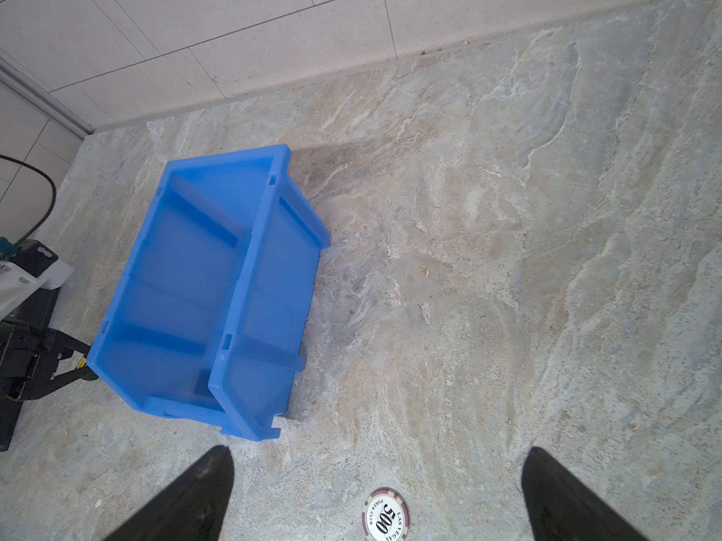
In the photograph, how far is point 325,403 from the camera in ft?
0.990

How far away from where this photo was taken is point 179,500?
0.071m

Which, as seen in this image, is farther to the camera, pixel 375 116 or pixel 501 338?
pixel 375 116

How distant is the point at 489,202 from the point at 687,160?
0.172 m

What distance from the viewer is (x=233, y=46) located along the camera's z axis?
49.7cm

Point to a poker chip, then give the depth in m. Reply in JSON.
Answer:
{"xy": [386, 514], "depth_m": 0.247}

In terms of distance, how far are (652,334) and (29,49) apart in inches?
38.20

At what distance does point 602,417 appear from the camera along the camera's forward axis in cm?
21.9

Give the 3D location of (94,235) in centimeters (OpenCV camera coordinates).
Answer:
(-47.5, -5.9, 57.2)

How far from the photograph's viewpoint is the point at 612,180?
0.917ft

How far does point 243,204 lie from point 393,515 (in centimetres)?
33.9

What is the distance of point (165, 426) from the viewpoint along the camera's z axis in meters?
0.361

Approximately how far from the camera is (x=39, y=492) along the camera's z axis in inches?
15.32

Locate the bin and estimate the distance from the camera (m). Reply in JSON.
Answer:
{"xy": [244, 291], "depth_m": 0.244}

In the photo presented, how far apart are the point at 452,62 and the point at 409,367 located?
0.380 metres

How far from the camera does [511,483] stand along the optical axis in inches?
8.85

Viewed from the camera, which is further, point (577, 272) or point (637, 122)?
point (637, 122)

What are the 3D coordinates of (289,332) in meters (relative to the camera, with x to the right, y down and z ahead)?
(-0.071, 0.059, 0.310)

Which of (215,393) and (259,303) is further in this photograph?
(259,303)
